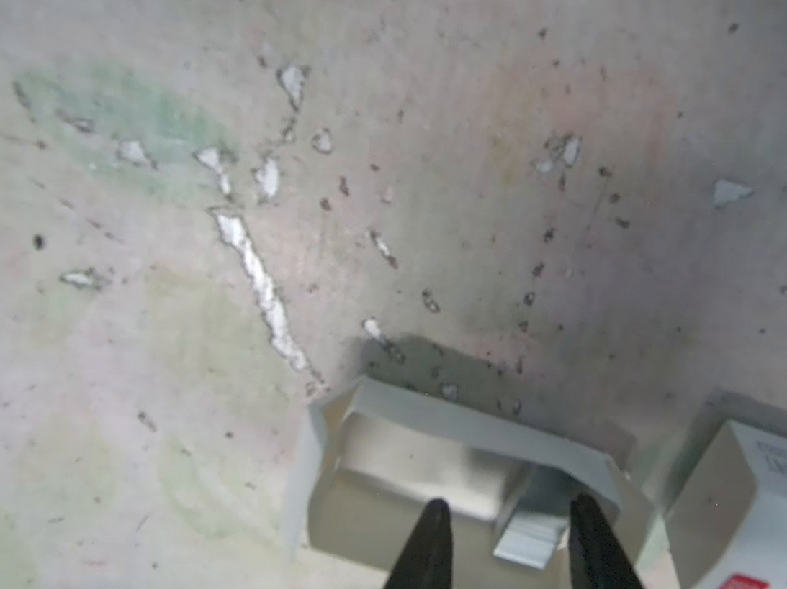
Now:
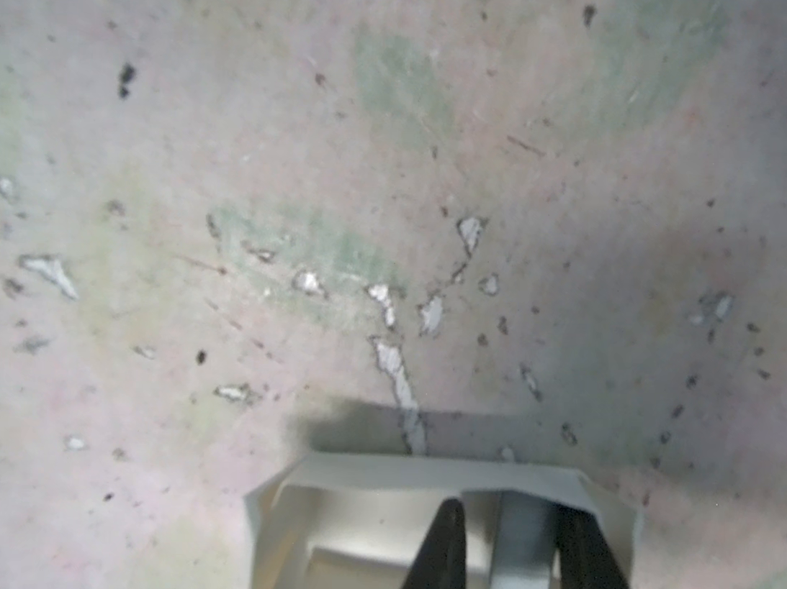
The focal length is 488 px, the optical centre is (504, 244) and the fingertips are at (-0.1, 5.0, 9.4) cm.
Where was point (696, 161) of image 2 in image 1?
out of view
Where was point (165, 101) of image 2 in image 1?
out of view
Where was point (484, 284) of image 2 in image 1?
[317, 141]
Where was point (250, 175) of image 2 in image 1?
[49, 34]
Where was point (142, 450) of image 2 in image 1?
[0, 346]
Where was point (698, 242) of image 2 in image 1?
[535, 79]
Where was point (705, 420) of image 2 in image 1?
[568, 277]
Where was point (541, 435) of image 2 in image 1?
[402, 304]
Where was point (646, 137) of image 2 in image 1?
out of view
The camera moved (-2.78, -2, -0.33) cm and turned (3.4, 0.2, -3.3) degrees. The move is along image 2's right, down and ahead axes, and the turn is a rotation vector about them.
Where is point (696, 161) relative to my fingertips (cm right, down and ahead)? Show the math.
Same point in image 1: out of view, so can't triangulate
Estimated depth ≈ 8.2 cm
Right of the camera = (x - centre x) * depth / focal length = (696 - 504) * 8.2 / 488 = 3.2 cm
Down from the camera = (y - centre y) * depth / focal length = (161 - 244) * 8.2 / 488 = -1.4 cm
From the fingertips = (right, down, depth) - fingertips = (3.2, -1.4, 8.2) - (-0.1, 5.0, 9.4) = (3.3, -6.4, -1.2) cm
Is that point where the fingertips would close? no
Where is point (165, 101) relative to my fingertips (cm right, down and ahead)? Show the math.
Same point in image 1: out of view, so can't triangulate
Estimated depth ≈ 7.9 cm
Right of the camera = (x - centre x) * depth / focal length = (165 - 504) * 7.9 / 488 = -5.5 cm
Down from the camera = (y - centre y) * depth / focal length = (101 - 244) * 7.9 / 488 = -2.3 cm
From the fingertips = (right, down, depth) - fingertips = (-5.5, -2.3, 7.9) - (-0.1, 5.0, 9.4) = (-5.4, -7.3, -1.5) cm
Is that point where the fingertips would close? no
